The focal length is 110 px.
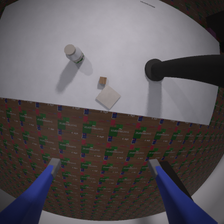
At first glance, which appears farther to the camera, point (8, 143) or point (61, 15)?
point (8, 143)

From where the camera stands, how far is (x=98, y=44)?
0.334 m

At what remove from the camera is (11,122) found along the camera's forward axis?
3.494ft

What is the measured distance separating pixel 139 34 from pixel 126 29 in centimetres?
5.7

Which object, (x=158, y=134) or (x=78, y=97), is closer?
(x=78, y=97)

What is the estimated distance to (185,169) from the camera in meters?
1.731

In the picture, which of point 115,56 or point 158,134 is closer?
point 115,56

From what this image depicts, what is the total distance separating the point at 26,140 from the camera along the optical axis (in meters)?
1.172

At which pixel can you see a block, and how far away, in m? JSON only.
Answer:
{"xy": [102, 80], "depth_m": 0.353}

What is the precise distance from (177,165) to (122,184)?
1.115m

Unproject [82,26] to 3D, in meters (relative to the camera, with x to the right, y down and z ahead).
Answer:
(-0.106, -0.330, 0.302)

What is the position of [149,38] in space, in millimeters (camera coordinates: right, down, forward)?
(156, -292, 340)

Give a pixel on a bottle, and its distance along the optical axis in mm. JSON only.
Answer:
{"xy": [74, 53], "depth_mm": 245}

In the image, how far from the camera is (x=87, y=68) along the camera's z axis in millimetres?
356

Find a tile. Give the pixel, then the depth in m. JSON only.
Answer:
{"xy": [108, 96], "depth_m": 0.386}

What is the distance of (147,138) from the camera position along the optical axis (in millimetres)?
1323

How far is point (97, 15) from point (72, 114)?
101.0 cm

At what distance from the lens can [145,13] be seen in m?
0.301

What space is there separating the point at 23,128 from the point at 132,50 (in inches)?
62.80

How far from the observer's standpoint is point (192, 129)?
4.567 feet
